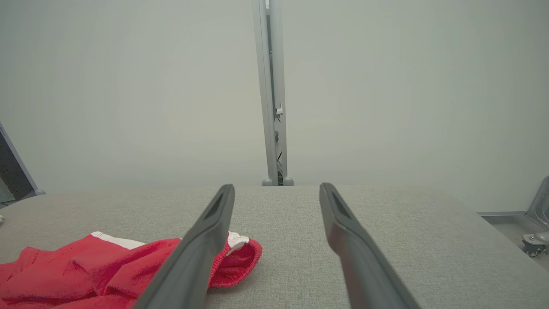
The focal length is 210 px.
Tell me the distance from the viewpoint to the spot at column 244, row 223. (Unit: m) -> 0.347
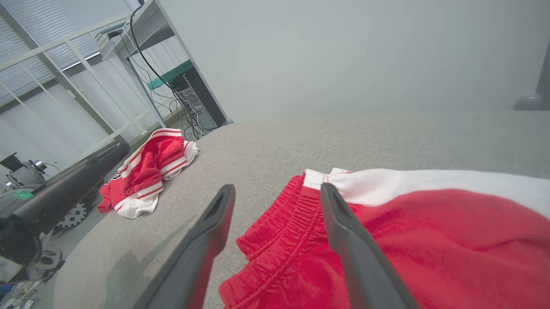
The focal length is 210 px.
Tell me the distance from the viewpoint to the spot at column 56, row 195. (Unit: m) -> 0.189
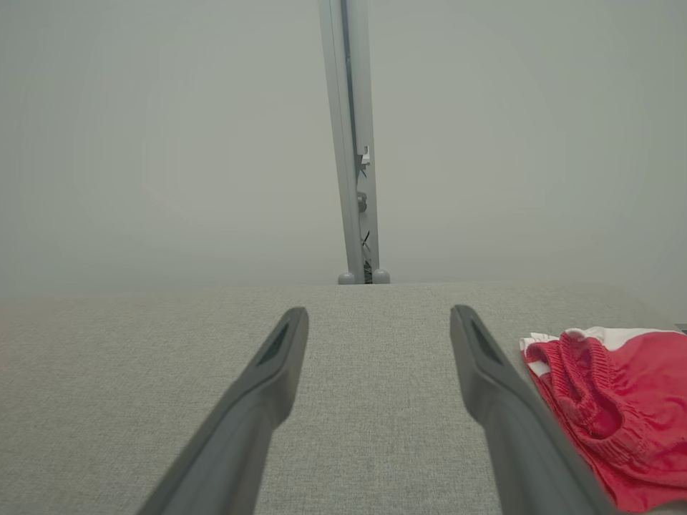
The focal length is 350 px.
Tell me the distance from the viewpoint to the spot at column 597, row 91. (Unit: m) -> 0.589
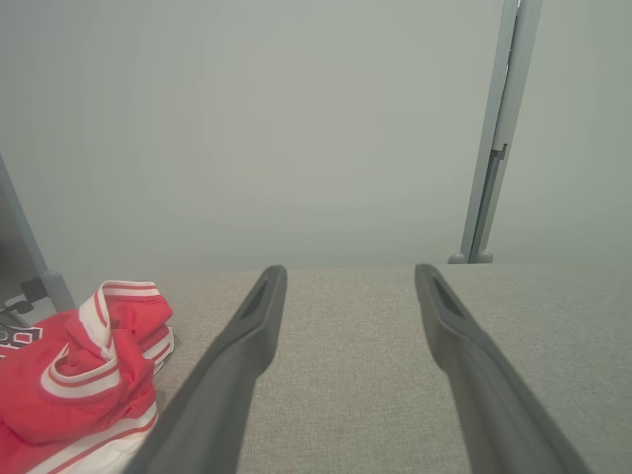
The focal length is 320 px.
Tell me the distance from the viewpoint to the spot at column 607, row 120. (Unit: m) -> 0.626
